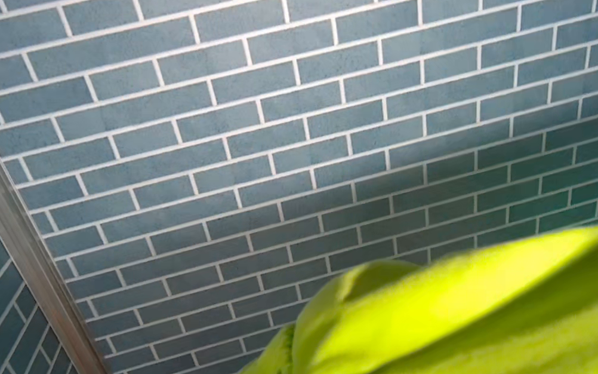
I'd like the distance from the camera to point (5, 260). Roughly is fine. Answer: 23 in
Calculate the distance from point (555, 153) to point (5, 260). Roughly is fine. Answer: 36 in
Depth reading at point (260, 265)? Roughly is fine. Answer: 27 in
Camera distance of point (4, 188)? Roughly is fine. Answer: 21 in
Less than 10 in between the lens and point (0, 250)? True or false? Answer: false
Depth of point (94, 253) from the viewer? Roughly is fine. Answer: 24 in
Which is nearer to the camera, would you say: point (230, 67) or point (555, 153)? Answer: point (230, 67)
